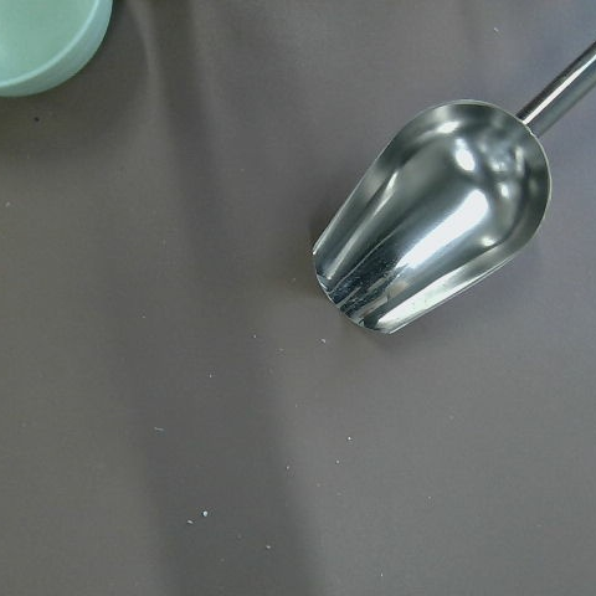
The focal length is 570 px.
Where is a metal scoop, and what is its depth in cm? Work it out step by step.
Location: (437, 217)
Endpoints: (447, 103), (548, 204)
Apparent size = √((548 − 447)² + (204 − 103)²) = 143 px
Real size ≈ 8.0 cm
Depth = focal length × real size / apparent size = 570 × 8.0 / 143 = 31.9 cm
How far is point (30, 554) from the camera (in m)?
0.364
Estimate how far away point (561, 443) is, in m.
0.353
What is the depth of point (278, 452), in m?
0.360
